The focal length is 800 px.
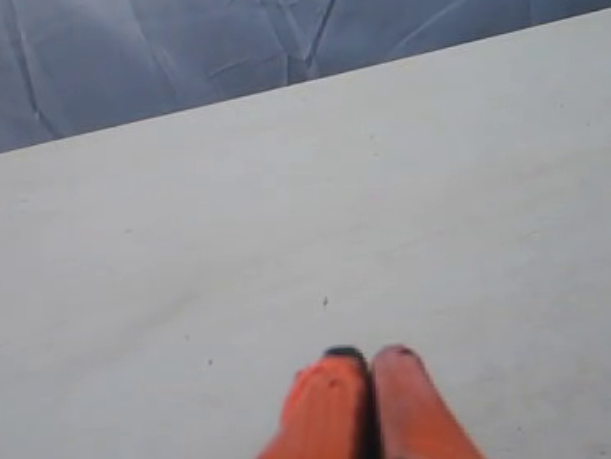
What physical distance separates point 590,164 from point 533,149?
1.76 inches

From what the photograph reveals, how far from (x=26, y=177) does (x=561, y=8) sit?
582 mm

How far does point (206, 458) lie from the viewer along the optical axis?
49.2cm

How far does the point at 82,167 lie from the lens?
674 mm

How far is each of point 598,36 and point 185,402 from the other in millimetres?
467

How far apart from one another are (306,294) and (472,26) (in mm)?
447

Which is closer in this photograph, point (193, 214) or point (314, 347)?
point (314, 347)

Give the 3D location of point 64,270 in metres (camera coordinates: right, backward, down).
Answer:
(-0.174, -0.604, 0.029)

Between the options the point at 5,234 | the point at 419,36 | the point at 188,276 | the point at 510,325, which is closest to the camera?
the point at 510,325

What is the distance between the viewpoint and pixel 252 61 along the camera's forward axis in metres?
0.847

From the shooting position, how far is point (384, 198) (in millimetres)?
603

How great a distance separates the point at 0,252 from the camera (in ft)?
2.052

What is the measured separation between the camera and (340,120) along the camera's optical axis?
668 millimetres

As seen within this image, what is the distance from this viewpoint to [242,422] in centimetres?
50.3

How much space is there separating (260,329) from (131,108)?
39.7cm

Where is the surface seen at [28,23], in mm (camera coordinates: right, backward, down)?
(-256, -764, -191)

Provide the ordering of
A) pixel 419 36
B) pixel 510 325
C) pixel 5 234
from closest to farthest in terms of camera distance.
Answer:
pixel 510 325 < pixel 5 234 < pixel 419 36

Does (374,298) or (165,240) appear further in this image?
(165,240)

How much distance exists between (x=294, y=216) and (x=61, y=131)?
1.168 ft

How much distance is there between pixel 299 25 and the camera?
82.6 centimetres

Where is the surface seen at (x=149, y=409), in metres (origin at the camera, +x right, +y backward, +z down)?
(-0.097, -0.519, 0.112)

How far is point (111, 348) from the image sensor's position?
0.553 metres

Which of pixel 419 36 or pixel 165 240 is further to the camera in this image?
pixel 419 36
